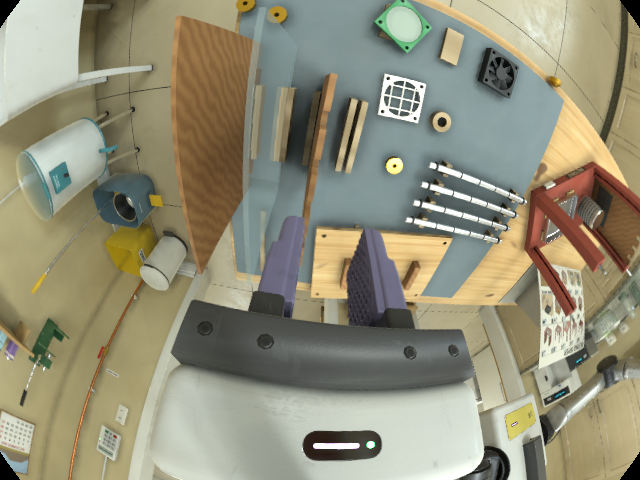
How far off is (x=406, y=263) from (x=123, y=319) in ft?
6.048

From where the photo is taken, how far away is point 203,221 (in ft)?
0.633

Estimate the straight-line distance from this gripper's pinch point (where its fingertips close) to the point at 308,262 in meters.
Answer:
0.328

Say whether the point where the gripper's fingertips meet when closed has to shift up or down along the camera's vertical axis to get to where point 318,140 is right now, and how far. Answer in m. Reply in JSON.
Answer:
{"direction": "up", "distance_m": 0.062}

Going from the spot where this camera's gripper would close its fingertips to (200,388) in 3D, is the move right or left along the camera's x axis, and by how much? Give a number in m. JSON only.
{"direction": "left", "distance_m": 0.034}

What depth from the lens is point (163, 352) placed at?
1.115 metres

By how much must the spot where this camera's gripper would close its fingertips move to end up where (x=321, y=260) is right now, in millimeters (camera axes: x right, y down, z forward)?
(-2, 33, 293)

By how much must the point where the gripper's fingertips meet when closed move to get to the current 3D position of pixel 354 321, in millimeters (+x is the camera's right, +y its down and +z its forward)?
(12, 34, -26)

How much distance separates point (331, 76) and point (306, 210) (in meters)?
0.091

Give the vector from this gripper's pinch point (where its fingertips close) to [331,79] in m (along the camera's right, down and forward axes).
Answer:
(0.002, -0.089, -0.030)

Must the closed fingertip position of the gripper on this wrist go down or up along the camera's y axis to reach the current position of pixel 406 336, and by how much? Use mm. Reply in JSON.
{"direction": "down", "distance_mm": 26}

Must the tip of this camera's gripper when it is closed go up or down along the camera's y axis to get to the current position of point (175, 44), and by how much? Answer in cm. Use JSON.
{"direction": "up", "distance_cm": 11.8}

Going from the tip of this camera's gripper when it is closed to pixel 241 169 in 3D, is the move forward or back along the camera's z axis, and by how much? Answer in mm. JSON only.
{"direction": "forward", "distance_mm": 150}

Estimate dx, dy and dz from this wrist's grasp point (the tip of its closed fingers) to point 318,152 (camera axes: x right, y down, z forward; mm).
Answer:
(-5, -56, -3)

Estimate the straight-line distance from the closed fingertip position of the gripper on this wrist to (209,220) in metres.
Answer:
0.137

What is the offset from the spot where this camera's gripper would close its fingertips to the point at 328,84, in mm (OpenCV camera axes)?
(0, -87, -28)

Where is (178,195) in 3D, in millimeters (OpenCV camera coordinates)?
(-922, -290, 1296)

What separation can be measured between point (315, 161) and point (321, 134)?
26mm

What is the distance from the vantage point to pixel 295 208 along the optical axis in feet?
1.234

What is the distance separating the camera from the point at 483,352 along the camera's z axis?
9.229 feet
